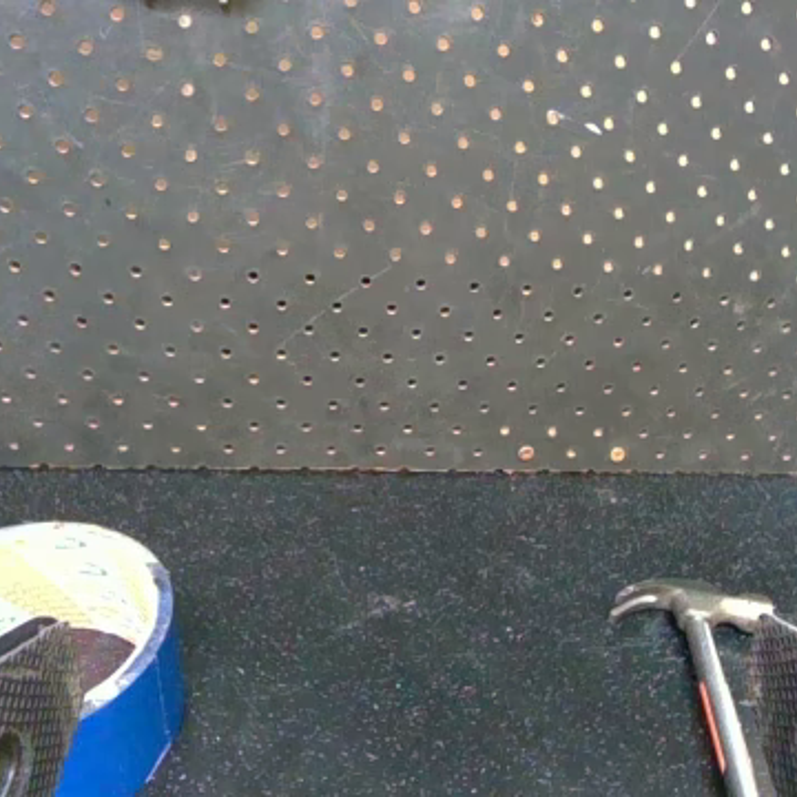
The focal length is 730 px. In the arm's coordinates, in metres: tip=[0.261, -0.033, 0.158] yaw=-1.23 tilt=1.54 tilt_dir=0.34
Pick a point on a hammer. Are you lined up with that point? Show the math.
Hammer: pixel (711, 651)
Going straight down, the gripper lands: below the image
Error right in the image ≈ 0.127 m
Error up in the image ≈ 0.127 m
Image right, in the arm's axes = (cos(yaw), sin(yaw)) = (cos(-1.23), sin(-1.23)) = (0.334, -0.942)
Image up, in the arm's axes = (-sin(yaw), cos(yaw)) = (0.942, 0.334)
Move = error right × image right + error up × image up = 0.127 × (0.334, -0.942) + 0.127 × (0.942, 0.334) = (0.162, -0.077) m
New position = tip + move = (0.261, -0.033) + (0.162, -0.077) = (0.423, -0.110) m
Distance to move = √(0.162² + (-0.077)²) = 0.179 m
Lined up (within 0.02 m)? 0.179 ≥ 0.02, so no
